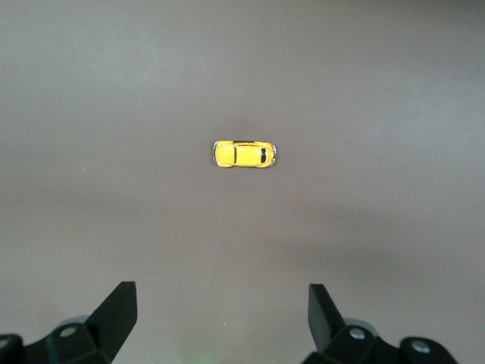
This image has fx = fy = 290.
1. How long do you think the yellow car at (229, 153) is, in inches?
4.3 inches.
